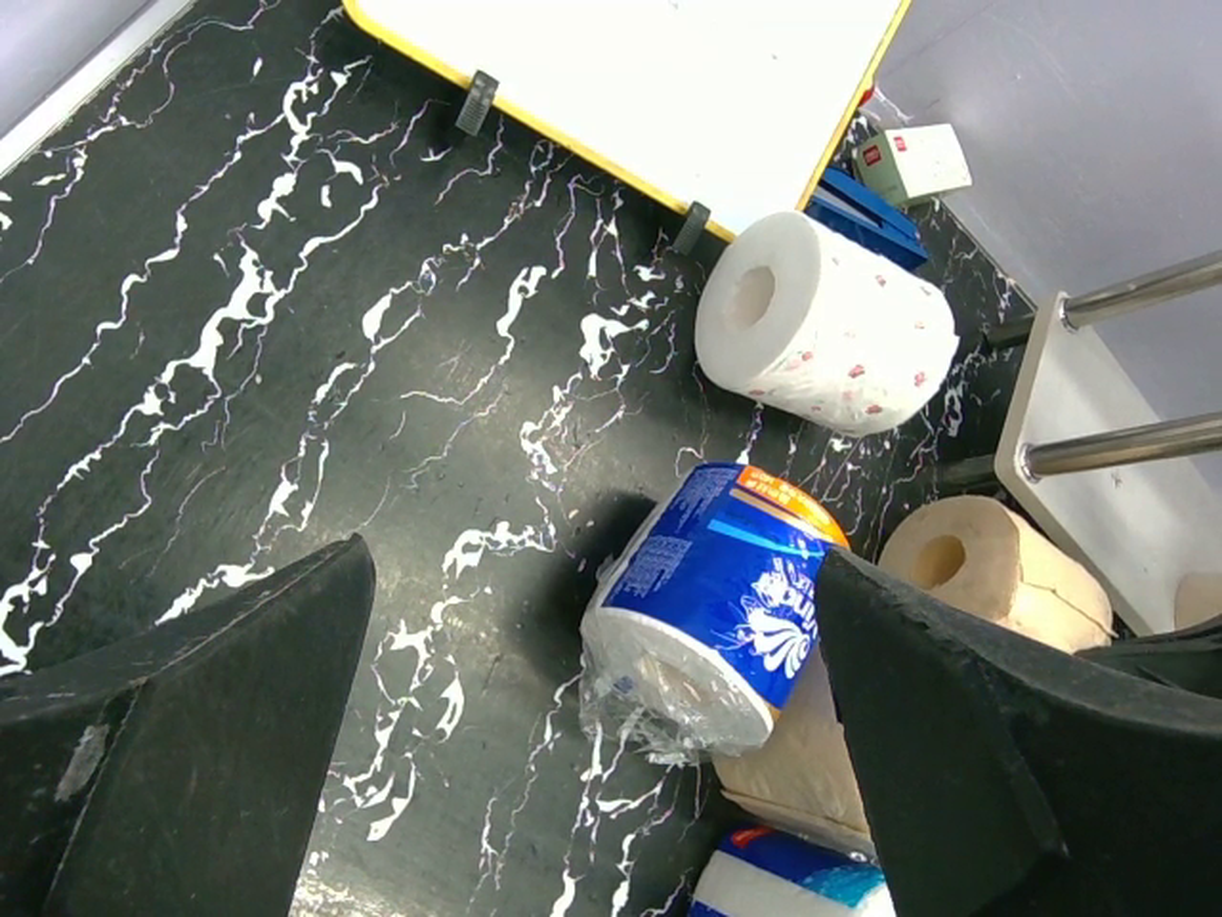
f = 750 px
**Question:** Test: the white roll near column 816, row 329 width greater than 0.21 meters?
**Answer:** no

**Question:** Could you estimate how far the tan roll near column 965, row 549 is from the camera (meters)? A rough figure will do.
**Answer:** The camera is 0.48 meters from the tan roll near column 965, row 549.

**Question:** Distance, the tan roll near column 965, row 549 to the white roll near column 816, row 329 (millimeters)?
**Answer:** Approximately 194 millimeters.

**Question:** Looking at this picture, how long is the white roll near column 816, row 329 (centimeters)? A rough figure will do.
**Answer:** Looks like 15 centimeters.

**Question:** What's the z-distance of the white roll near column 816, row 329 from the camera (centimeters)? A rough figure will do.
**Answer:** 40 centimeters.

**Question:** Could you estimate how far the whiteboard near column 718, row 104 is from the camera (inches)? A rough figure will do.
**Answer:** The whiteboard near column 718, row 104 sits about 17 inches away.

